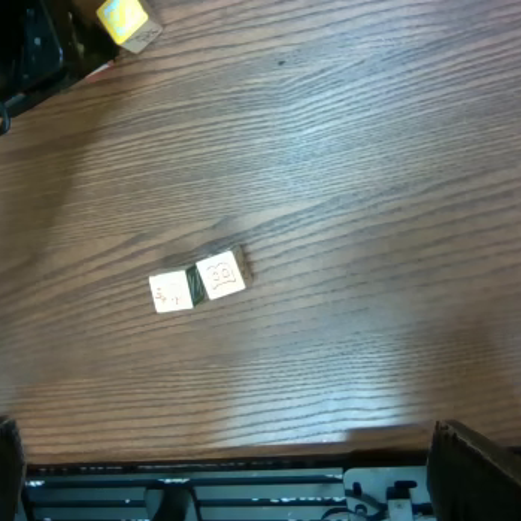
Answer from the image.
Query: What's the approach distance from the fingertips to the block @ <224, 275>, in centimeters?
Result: 25.1 centimeters.
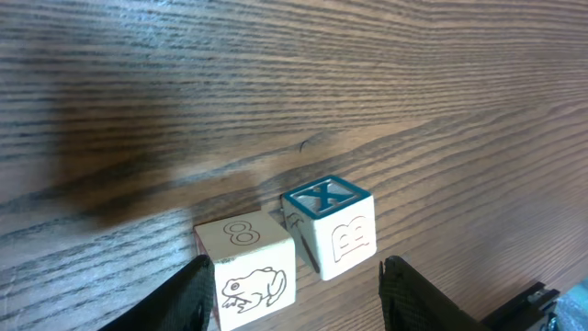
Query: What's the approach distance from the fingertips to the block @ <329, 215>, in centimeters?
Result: 2.5 centimeters.
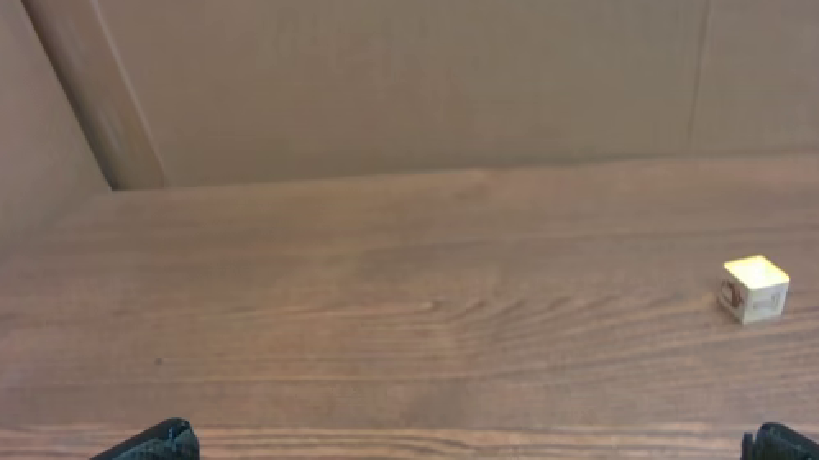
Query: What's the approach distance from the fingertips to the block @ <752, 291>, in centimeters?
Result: 22.6 centimeters.
